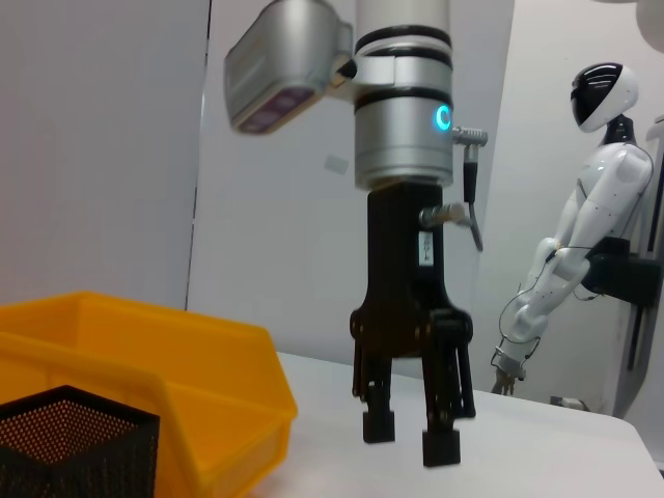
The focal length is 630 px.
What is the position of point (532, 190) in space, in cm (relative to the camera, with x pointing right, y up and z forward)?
(84.0, 25.0, 257.2)

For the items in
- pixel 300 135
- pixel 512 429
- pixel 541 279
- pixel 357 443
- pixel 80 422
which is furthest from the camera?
pixel 541 279

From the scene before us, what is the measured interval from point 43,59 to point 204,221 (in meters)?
0.361

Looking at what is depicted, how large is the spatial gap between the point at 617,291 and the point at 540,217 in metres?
0.692

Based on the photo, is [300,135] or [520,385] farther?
[520,385]

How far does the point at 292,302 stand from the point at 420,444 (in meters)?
0.333

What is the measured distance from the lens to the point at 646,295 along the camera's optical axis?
189.8 centimetres

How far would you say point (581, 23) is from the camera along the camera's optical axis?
8.100 ft

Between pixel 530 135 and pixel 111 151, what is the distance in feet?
7.100

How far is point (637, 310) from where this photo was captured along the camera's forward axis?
1934mm

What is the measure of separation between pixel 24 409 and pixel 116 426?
0.050 m

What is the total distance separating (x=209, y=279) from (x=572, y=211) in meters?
1.564

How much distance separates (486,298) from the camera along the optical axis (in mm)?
2662

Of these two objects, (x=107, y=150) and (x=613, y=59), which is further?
(x=613, y=59)

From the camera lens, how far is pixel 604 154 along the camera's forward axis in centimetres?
194.9

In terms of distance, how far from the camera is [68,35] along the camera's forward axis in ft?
2.020

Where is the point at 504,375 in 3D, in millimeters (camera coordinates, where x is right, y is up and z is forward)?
(591, -406, 2093)

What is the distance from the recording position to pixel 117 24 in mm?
685

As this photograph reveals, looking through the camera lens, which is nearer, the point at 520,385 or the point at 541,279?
the point at 541,279

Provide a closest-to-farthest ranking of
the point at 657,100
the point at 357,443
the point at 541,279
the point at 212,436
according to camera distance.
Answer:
the point at 212,436 → the point at 357,443 → the point at 541,279 → the point at 657,100

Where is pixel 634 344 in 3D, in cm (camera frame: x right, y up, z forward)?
(94.2, -28.4, 194.5)

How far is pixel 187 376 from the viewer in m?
0.523

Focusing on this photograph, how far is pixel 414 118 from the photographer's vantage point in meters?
0.377
